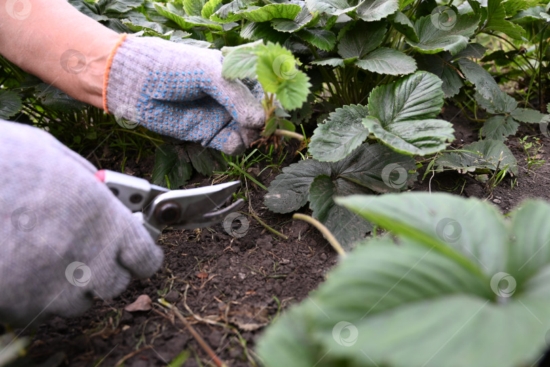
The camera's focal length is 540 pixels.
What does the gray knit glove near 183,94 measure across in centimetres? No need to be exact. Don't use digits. eight centimetres
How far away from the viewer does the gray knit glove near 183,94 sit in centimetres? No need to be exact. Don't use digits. forty-eight centimetres
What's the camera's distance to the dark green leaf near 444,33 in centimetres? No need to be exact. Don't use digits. fifty-five centimetres
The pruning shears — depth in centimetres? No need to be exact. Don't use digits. forty-one centimetres
